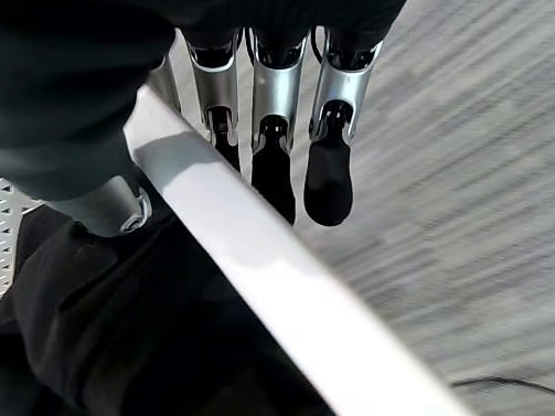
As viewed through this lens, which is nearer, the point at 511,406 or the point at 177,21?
the point at 177,21

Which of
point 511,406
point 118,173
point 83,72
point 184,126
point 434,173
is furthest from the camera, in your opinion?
point 434,173

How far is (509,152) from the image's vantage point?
0.65 m

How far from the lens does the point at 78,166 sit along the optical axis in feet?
0.25

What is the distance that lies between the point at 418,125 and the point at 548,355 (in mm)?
453

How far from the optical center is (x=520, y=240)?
622 mm

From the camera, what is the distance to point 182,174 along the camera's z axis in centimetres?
11.4

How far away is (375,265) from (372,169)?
0.681 ft

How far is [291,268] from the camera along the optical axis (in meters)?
0.10

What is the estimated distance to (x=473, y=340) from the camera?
2.090 feet

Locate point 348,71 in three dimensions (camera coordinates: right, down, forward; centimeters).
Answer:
(2.6, -5.2, 13.4)

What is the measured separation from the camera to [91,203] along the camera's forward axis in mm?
95

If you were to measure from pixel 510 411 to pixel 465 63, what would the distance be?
61.8 cm

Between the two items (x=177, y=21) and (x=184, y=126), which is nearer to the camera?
(x=177, y=21)

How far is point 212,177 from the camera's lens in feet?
0.36

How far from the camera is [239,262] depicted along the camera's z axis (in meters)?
0.10

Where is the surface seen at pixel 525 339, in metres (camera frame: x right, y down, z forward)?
(0.398, 0.212, 0.596)

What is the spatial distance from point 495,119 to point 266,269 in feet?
2.34

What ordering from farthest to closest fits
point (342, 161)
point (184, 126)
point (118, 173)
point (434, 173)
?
1. point (434, 173)
2. point (342, 161)
3. point (184, 126)
4. point (118, 173)

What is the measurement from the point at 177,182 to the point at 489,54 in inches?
30.19

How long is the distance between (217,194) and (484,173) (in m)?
0.68

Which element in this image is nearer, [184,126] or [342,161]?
[184,126]

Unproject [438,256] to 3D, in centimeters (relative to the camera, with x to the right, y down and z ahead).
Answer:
(30.2, 9.2, 68.7)
